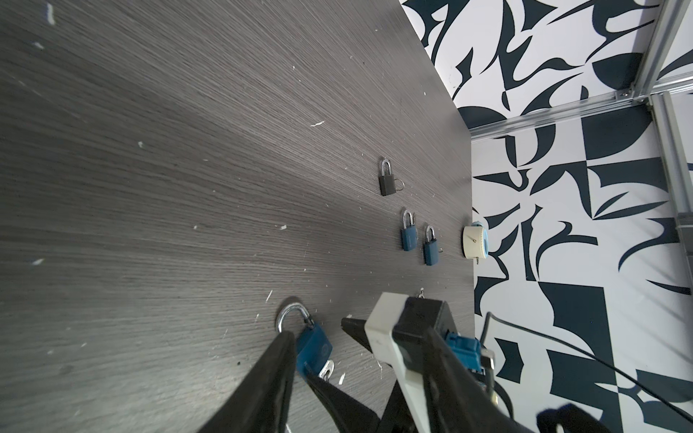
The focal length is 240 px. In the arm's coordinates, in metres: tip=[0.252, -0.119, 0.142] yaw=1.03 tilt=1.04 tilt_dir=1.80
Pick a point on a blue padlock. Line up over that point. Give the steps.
Blue padlock: at (410, 239)
Going straight down, the gripper lands at: (210, 304)
Gap right in the picture ≈ 0.294 m
Gap up in the picture ≈ 0.056 m
Picture right, in the arm's axes = (cos(yaw), sin(yaw)) = (cos(1.03), sin(1.03)) = (0.515, 0.857)
Picture up, in the arm's axes = (-sin(yaw), cos(yaw)) = (-0.857, 0.515)
Move = gap right · picture right + gap up · picture up = 0.294 · (0.515, 0.857) + 0.056 · (-0.857, 0.515) = (0.103, 0.281) m
Target = tip + move = (0.252, -0.119) + (0.103, 0.281) = (0.355, 0.162) m
Distance to move = √(0.103² + 0.281²) = 0.299 m
Lined up before moving (within 0.02 m)? 0.299 ≥ 0.02, so no
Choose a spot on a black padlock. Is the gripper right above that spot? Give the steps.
Black padlock: at (386, 179)
Going straight down, the gripper lands at: (210, 304)
Gap right in the picture ≈ 0.226 m
Gap up in the picture ≈ 0.137 m
Picture right, in the arm's axes = (cos(yaw), sin(yaw)) = (cos(1.03), sin(1.03)) = (0.515, 0.857)
Picture up, in the arm's axes = (-sin(yaw), cos(yaw)) = (-0.857, 0.515)
Move = gap right · picture right + gap up · picture up = 0.226 · (0.515, 0.857) + 0.137 · (-0.857, 0.515) = (-0.001, 0.264) m
Target = tip + move = (0.252, -0.119) + (-0.001, 0.264) = (0.251, 0.145) m
Distance to move = √((-0.001)² + 0.264²) = 0.264 m
Lined up (within 0.02 m)? 0.264 ≥ 0.02, so no
